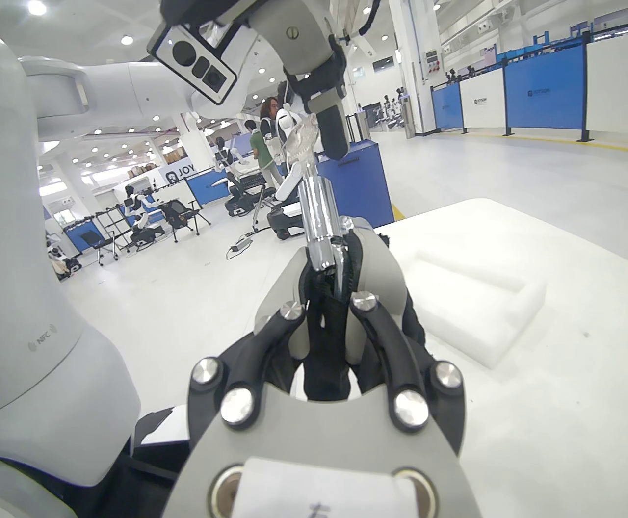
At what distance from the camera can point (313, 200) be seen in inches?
4.67

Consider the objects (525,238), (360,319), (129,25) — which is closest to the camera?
(360,319)

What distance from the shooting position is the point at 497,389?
10.89 inches

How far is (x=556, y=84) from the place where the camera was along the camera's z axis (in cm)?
278.0

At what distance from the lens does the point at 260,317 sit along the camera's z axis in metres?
0.088

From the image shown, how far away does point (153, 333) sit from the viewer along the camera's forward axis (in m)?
2.074

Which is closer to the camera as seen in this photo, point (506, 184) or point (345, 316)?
point (345, 316)

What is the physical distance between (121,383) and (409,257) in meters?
0.580

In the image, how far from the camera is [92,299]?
3187 mm

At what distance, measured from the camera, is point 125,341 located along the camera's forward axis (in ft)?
6.785

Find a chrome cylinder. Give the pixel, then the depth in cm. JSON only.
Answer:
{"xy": [319, 221], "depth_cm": 11.5}

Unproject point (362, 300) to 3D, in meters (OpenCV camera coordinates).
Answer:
(0.016, 0.019, 0.089)

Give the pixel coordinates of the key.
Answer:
(300, 138)

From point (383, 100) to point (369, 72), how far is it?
0.832 m

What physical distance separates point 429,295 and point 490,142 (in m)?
4.477

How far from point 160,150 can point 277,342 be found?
772.7 centimetres

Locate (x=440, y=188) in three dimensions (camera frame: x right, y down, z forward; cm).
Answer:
(140.4, -71.9, 275.8)

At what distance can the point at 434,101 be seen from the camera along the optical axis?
533.6 cm

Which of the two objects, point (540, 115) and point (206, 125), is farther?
point (206, 125)
